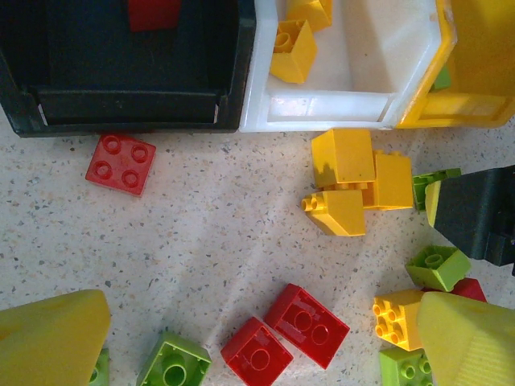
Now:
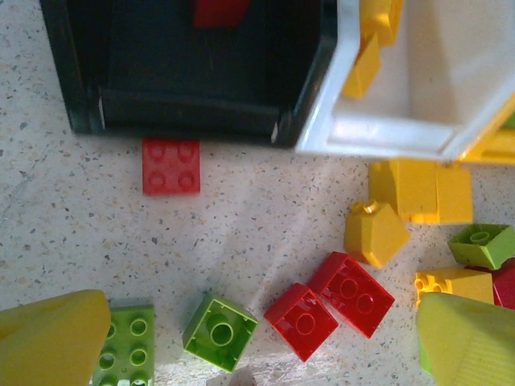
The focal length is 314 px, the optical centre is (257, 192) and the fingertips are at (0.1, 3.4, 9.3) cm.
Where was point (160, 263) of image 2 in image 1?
[114, 305]
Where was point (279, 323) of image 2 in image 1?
[233, 360]
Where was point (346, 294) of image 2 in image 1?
[300, 327]
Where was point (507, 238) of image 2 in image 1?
[456, 261]
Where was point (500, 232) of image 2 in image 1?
[451, 254]
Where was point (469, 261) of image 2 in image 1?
[425, 284]
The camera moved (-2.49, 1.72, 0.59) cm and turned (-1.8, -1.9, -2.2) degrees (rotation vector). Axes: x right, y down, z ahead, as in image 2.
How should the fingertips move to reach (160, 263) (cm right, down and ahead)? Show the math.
Same point in image 1: (114, 305)
Lens distortion: small
With the camera's turn undone = (114, 305) rotated by (1.8, 1.9, 2.2) degrees = (124, 287)
Disparity in x = 124 − 160 = -36 px
Pixels from centre = 124 − 257 = -133 px
Depth = (focal length × move right − pixels from centre × move ahead) / disparity = (314 × (-2.49) − (-133) × 0.59) / (-36) = (-781.86 − (-78.47)) / (-36) = -703.39 / (-36) = 19.5 cm
Right of the camera = (x − centre x) × depth / focal length = (160 − 257) × 19.5 / 314 = -6.0 cm
Down from the camera = (y − centre y) × depth / focal length = (263 − 192) × 19.5 / 314 = 4.4 cm
From the fingertips = (right, down, depth) − fingertips = (-6.0, 4.4, 19.5) − (0.1, 3.4, 9.3) = (-6.1, 1.0, 10.2) cm
Between the fingers? no
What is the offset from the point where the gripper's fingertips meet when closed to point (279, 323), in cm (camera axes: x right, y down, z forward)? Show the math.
Same point in image 1: (233, 360)
Lens distortion: small
With the camera's turn undone = (233, 360) rotated by (1.8, 1.9, 2.2) degrees = (238, 346)
Disparity in x = 238 − 279 = -41 px
Pixels from centre = 238 − 257 = -19 px
Depth = (focal length × move right − pixels from centre × move ahead) / disparity = (314 × (-2.49) − (-19) × 0.59) / (-41) = (-781.86 − (-11.21)) / (-41) = -770.65 / (-41) = 18.8 cm
Right of the camera = (x − centre x) × depth / focal length = (279 − 257) × 18.8 / 314 = 1.3 cm
Down from the camera = (y − centre y) × depth / focal length = (323 − 192) × 18.8 / 314 = 7.8 cm
From the fingertips = (right, down, depth) − fingertips = (1.3, 7.8, 18.8) − (0.1, 3.4, 9.3) = (1.2, 4.4, 9.5) cm
Between the fingers? no
